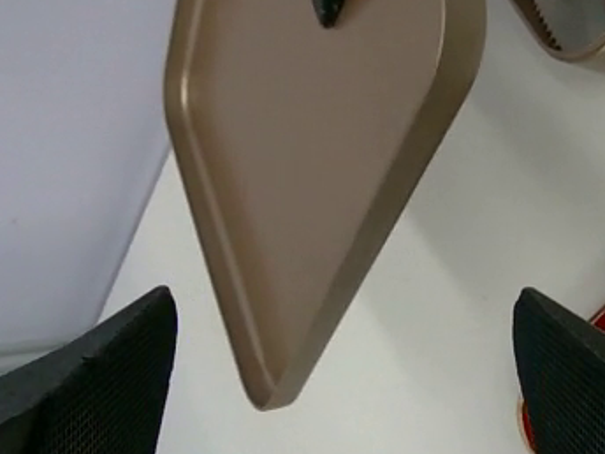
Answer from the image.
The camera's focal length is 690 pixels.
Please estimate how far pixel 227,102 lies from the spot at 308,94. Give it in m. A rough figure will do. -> The segment joining pixel 227,102 and the spot at 308,94 has a length of 0.09 meters.
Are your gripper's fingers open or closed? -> Open
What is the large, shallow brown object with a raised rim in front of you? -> A tray
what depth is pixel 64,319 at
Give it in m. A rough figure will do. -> Pixel 64,319 has a depth from the camera of 0.82 meters.
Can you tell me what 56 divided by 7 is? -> 8
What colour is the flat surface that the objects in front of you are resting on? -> White
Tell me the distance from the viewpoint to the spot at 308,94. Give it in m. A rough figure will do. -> Seen from the camera, the spot at 308,94 lies at a depth of 0.22 meters.
